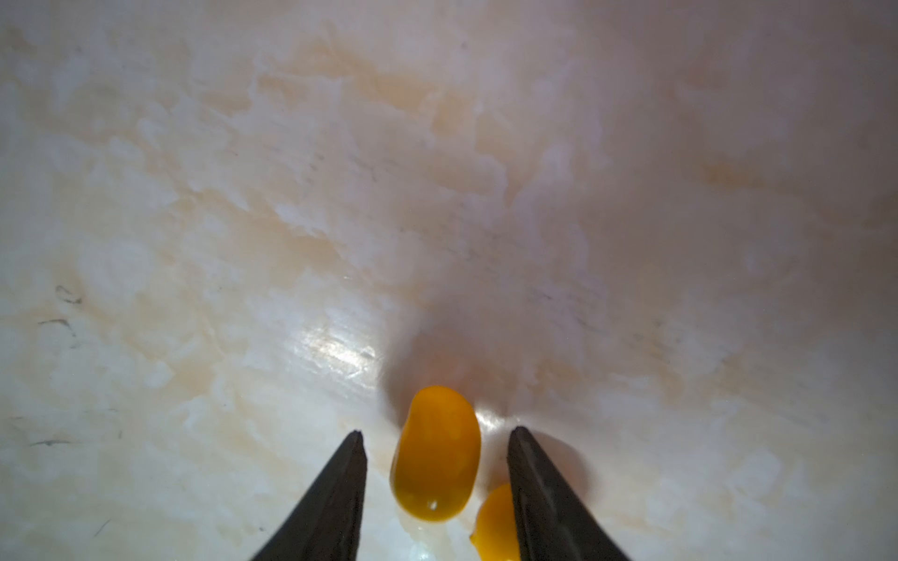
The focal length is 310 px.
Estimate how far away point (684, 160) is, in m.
0.089
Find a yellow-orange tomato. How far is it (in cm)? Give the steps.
Location: (434, 456)
Edges: (399, 444), (478, 464)
Apparent span = √((478 − 399)² + (464 − 444)²) = 81 px
Physical span ≈ 2.4 cm
Depth = focal length × physical span / apparent span = 310 × 2.4 / 81 = 9.2 cm
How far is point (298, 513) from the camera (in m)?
0.066
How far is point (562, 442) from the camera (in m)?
0.107
